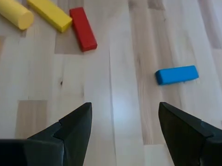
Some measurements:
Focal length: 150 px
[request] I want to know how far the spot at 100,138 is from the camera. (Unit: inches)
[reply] about 8.4 inches
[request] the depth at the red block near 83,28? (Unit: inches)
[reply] about 9.6 inches
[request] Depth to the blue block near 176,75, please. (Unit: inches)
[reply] about 10.1 inches
